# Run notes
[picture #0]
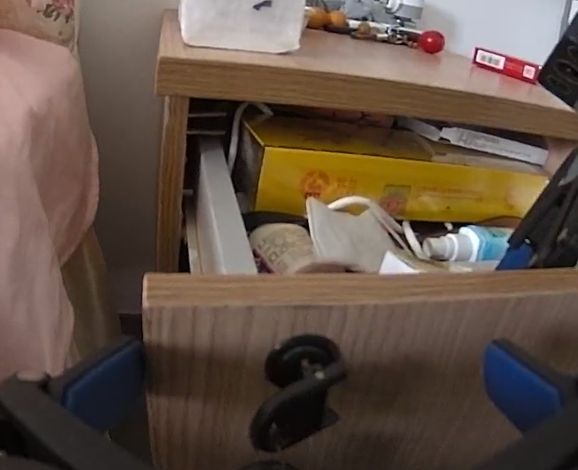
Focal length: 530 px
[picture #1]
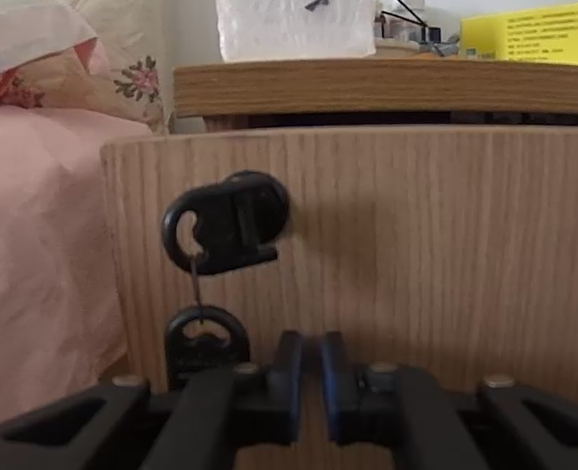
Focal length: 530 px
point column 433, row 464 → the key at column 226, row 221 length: 89 millimeters
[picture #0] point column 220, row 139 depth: 417 millimeters
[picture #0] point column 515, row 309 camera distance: 177 millimeters
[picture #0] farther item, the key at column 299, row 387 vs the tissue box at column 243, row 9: the tissue box
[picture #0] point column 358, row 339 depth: 166 millimeters
